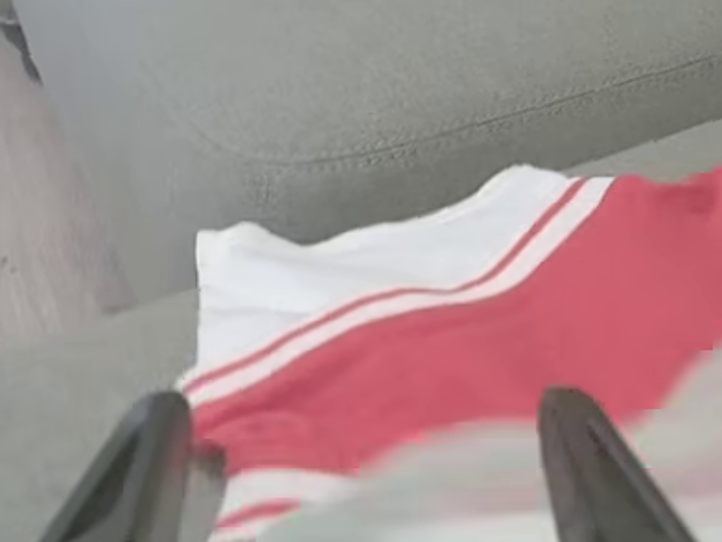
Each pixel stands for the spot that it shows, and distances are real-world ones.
(1) For the log: distance between pixel <671, 231> and pixel <277, 399>?
Solution: Somewhere around 131 mm.
(2) So which is further, pixel <199, 87> or pixel <277, 399>?
Solution: That would be pixel <199, 87>.
(3) Compute the depth of pixel <221, 465> in camera coordinates.
Solution: 206 mm from the camera.
(4) How much distance separates the camera from pixel <651, 417>?
Solution: It's 203 mm away.
